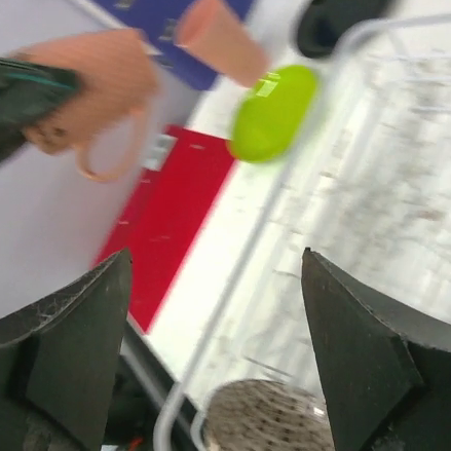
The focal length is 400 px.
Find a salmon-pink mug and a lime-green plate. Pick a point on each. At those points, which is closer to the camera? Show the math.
Salmon-pink mug: pixel (110, 60), depth ~ 23.4 cm
Lime-green plate: pixel (271, 112), depth ~ 56.2 cm
Compare the depths: 23.4 < 56.2
Answer: salmon-pink mug
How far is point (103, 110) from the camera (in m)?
0.242
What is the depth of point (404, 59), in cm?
44.4
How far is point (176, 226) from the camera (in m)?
0.627
